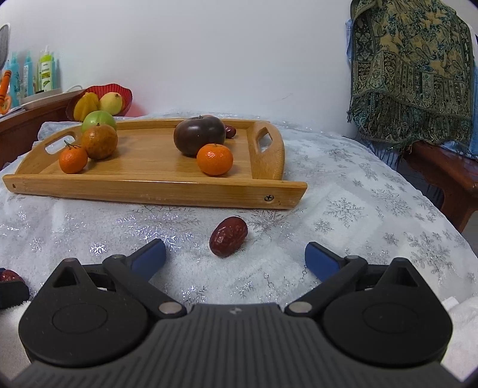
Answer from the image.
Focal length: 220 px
Teleop here, how wide is the small date seen at x=228, y=237 so I can set the jaws (metres)? -> 0.021 m
From where the camera stands, is the green apple seen at x=102, y=117 or the patterned cloth seen at x=357, y=206 closer? -> the patterned cloth
the small date seen at x=228, y=237 vs the brown-orange fruit seen at x=100, y=138, which is further away -> the brown-orange fruit
The small date seen at x=228, y=237: how long (metres)? -> 0.031 m
